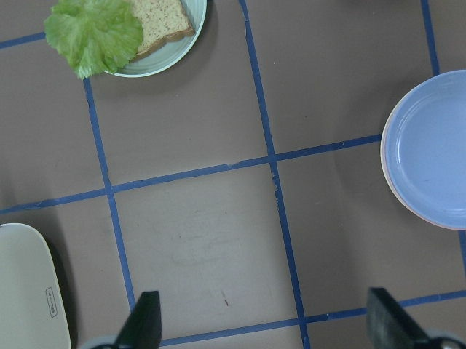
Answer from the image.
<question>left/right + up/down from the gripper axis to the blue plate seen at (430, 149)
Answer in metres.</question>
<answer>0.252 m right / 0.059 m up</answer>
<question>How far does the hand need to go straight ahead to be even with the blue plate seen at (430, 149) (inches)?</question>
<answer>approx. 12.2 in</answer>
